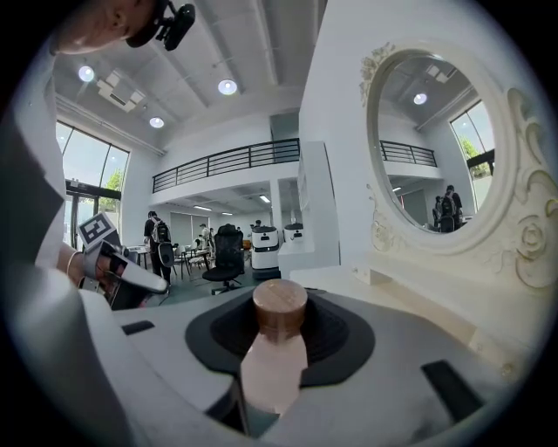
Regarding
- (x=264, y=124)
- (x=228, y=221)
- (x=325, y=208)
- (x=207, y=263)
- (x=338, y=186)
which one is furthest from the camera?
(x=228, y=221)

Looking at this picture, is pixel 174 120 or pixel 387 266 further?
pixel 174 120

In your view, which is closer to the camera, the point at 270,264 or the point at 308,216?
the point at 308,216

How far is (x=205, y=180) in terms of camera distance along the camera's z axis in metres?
3.80

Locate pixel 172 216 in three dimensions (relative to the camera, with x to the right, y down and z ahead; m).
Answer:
(-4.882, -0.193, 4.992)

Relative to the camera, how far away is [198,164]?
3968 millimetres

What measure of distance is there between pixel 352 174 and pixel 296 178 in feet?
9.51

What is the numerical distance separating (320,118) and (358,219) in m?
1.23

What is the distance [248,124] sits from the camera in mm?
3898

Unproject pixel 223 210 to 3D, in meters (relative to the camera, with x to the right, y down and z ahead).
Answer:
(-2.685, -0.455, 5.992)

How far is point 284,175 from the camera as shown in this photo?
3488 mm

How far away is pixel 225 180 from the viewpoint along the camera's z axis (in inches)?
145.88

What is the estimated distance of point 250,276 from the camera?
8.981ft

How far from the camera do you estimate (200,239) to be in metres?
3.57

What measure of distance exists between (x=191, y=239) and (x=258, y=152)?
5.21 meters

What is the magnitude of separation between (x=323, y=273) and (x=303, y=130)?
2.87 metres

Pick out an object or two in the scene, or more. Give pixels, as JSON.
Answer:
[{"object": "small container", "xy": [277, 341]}]

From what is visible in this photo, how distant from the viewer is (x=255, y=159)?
12.399 ft
